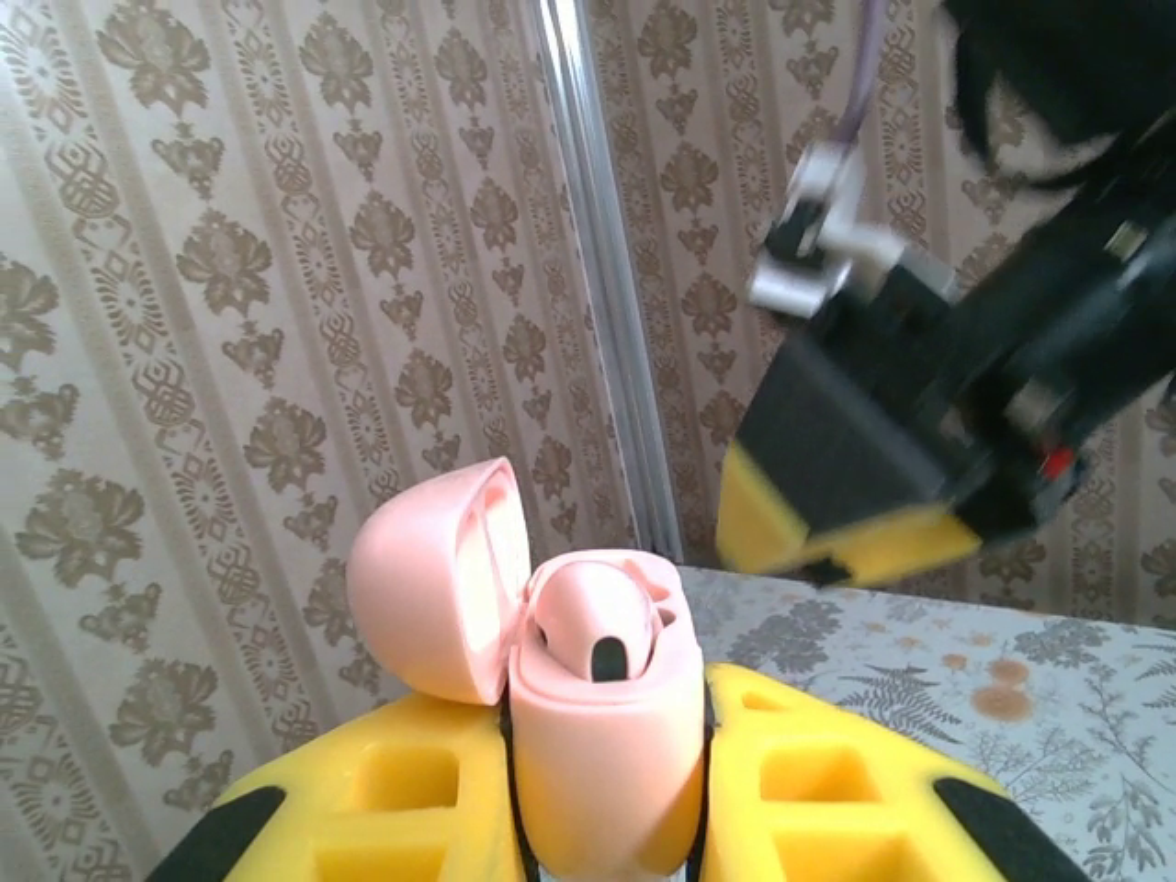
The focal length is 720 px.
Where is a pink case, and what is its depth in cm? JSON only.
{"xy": [454, 614], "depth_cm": 6.6}
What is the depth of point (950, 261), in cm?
63.9
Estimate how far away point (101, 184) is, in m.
0.437
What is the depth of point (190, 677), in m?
0.484
